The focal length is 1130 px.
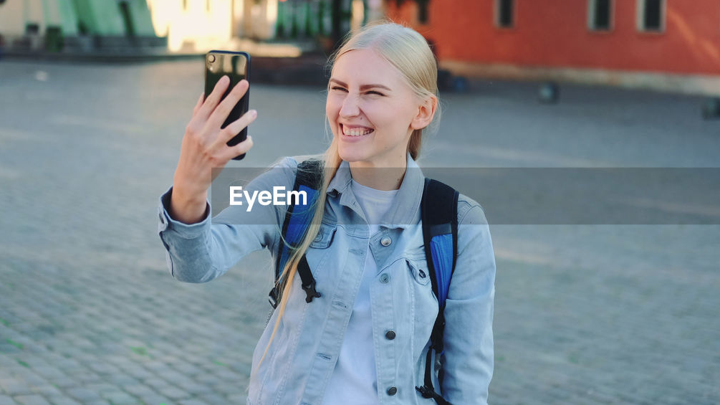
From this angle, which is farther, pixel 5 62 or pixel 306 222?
pixel 5 62

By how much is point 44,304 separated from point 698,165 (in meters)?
11.6

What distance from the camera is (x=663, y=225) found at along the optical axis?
1138 centimetres

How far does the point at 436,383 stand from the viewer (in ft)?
8.45

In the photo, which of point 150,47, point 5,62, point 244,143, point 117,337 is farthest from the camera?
point 150,47

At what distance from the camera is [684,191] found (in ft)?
46.1

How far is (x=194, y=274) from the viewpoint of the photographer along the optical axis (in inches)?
89.0

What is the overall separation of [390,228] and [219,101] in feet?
1.90

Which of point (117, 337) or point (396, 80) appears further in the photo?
point (117, 337)

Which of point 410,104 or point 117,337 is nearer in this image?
point 410,104

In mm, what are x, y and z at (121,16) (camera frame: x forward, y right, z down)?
(50256, -10596, -8241)

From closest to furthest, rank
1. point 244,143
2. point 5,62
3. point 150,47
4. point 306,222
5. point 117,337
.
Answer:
point 244,143
point 306,222
point 117,337
point 5,62
point 150,47

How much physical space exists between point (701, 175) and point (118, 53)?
34622 millimetres

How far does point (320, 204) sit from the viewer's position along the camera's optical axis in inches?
97.0

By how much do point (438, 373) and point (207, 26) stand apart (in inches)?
2227

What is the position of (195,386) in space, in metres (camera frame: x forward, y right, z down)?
(5.87, -0.85, 0.95)

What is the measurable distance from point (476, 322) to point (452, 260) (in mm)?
152

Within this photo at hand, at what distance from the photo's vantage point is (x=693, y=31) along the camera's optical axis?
3366 centimetres

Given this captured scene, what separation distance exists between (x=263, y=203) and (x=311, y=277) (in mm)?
198

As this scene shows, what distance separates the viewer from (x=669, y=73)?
113 feet

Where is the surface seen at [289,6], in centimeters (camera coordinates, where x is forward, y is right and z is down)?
(6415, -398, -1111)

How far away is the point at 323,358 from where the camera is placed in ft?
7.92

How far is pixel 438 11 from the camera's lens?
144 feet
